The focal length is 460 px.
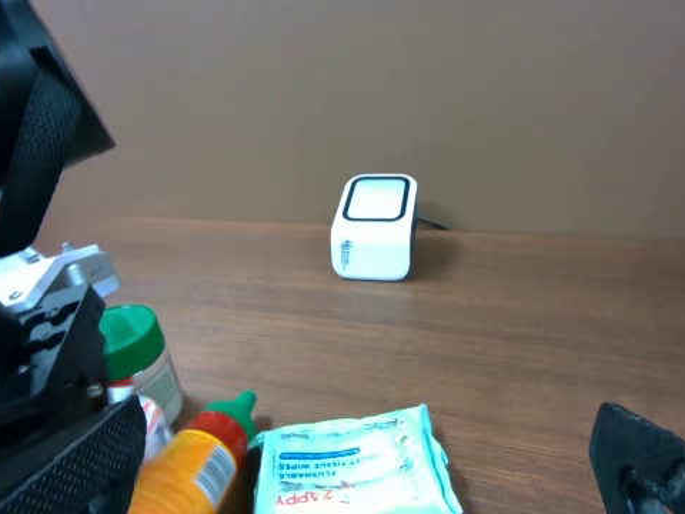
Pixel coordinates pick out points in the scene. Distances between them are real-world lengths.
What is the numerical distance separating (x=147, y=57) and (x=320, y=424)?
0.592 metres

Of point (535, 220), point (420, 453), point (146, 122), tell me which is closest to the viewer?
point (420, 453)

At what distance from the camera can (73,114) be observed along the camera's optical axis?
0.156m

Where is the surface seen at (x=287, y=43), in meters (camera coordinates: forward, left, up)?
(0.588, 0.068, 0.270)

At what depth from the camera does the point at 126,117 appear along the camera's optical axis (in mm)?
724

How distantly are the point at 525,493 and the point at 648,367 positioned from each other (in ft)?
0.539

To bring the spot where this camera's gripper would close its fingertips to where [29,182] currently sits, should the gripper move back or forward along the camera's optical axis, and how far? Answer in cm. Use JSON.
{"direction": "forward", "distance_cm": 6.3}

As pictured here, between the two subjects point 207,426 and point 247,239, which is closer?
point 207,426

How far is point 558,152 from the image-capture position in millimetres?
536

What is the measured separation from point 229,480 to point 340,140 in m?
0.460

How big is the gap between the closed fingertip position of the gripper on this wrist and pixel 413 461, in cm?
19.8

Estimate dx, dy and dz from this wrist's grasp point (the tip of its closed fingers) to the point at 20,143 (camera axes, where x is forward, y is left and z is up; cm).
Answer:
(5.7, 10.7, 7.1)

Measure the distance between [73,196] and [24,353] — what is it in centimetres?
75.5

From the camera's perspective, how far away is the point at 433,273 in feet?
1.718

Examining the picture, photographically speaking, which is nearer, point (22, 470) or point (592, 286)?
point (22, 470)

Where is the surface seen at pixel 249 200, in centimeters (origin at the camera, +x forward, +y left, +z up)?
(71.5, 14.1, 8.6)

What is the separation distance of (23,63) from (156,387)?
242mm

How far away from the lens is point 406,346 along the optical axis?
0.410 meters

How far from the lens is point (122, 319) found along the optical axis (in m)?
0.338

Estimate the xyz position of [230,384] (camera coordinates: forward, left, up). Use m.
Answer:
(0.389, 0.092, -0.106)

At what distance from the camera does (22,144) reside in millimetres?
152

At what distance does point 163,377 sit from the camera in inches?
13.28

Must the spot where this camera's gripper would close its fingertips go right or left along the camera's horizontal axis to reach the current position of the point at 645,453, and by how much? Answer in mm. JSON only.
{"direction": "right", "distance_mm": 45}

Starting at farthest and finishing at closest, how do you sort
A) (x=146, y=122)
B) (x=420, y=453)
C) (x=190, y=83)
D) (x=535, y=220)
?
(x=146, y=122), (x=190, y=83), (x=535, y=220), (x=420, y=453)

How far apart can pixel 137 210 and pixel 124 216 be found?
0.085 feet

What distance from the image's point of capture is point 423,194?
618 millimetres

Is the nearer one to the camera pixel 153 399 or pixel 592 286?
pixel 153 399
